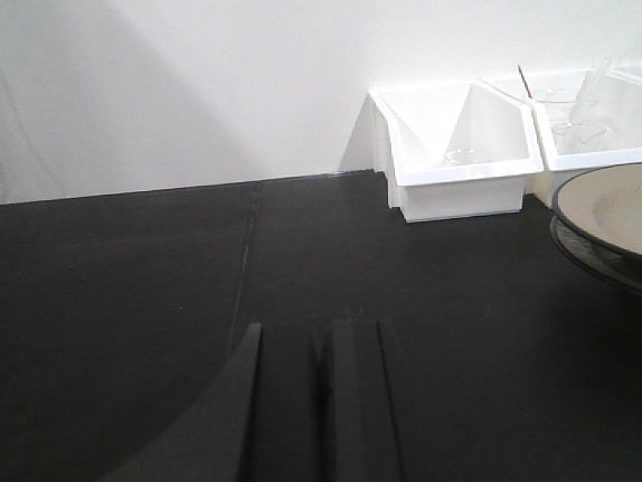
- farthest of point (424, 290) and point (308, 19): point (308, 19)
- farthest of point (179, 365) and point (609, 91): point (609, 91)
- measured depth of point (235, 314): 485 mm
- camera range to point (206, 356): 434 mm
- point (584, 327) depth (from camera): 427 mm
